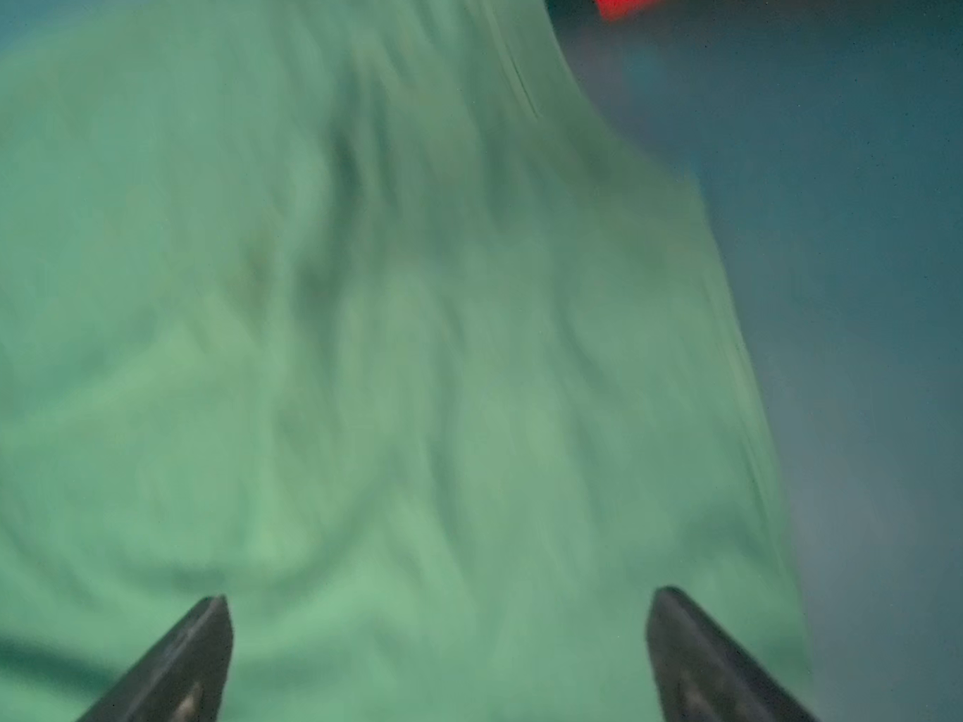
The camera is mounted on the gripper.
Gripper needs to go left or right to reach the green cloth seen at (x=243, y=301)?
Left

Along the approach direction, how far must the gripper still advance to reach the green cloth seen at (x=243, y=301)? Roughly is fine.
19 cm

